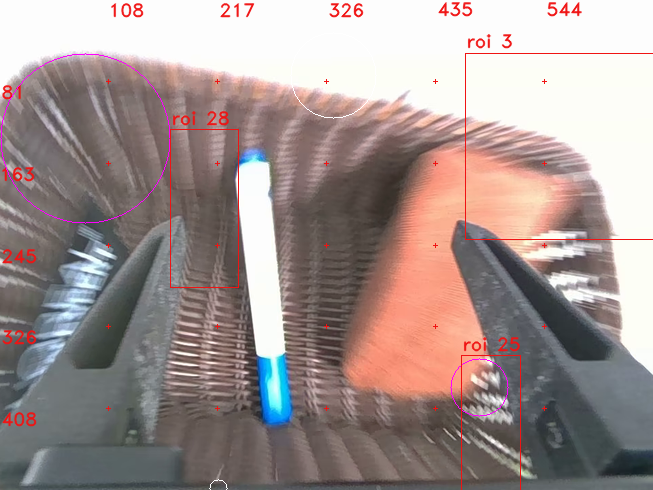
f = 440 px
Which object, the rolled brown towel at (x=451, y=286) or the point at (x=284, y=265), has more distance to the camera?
The point at (x=284, y=265).
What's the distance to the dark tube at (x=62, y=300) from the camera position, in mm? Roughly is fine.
The camera is 223 millimeters from the dark tube at (x=62, y=300).
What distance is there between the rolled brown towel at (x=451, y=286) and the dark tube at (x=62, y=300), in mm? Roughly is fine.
roughly 202 millimeters
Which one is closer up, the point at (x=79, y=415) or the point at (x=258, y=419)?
It looks like the point at (x=79, y=415) is nearer.
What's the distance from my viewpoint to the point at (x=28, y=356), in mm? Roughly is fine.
The camera is 199 millimeters from the point at (x=28, y=356).
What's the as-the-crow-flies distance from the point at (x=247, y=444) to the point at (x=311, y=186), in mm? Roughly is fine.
I get 154 millimeters.
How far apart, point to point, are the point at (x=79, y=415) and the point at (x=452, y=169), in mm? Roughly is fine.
About 187 millimeters, straight-line.
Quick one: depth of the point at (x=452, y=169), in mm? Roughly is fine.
Depth: 212 millimeters.
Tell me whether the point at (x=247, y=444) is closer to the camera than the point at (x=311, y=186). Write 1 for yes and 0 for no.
1
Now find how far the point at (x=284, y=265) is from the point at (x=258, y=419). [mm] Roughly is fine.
Roughly 99 millimeters in a straight line.
